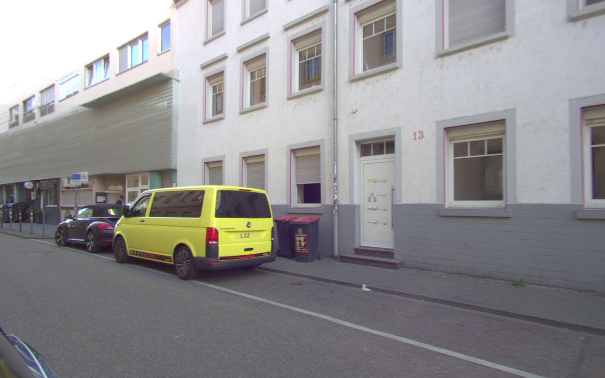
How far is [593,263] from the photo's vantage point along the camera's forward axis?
5.23m

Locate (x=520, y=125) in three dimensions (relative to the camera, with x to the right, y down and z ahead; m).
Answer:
(3.86, -1.09, 5.98)

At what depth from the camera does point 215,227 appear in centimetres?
645

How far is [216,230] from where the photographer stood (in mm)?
6528

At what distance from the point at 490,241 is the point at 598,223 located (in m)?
1.57

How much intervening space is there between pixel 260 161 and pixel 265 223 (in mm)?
3905

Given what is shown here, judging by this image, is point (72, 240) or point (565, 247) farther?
point (72, 240)

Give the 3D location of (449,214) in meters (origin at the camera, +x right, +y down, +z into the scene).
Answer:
(2.93, 0.50, 6.72)

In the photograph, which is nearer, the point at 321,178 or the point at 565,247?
the point at 565,247

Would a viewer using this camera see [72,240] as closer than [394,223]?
No

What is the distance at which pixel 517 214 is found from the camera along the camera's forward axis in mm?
5971

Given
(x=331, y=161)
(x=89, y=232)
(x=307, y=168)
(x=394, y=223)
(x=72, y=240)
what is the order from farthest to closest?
(x=72, y=240) → (x=89, y=232) → (x=307, y=168) → (x=331, y=161) → (x=394, y=223)

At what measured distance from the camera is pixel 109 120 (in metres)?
16.9

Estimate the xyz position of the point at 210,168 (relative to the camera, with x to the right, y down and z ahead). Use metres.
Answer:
(-3.42, -0.72, 12.65)

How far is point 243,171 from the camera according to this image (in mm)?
11203

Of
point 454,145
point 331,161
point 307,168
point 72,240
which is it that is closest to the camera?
point 454,145

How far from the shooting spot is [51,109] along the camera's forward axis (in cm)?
2259

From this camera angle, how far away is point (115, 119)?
54.2 feet

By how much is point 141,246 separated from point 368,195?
5496mm

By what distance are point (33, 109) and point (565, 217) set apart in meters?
31.8

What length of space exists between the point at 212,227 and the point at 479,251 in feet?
16.6

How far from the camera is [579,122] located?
5.44m

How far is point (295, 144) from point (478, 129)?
4.70 metres
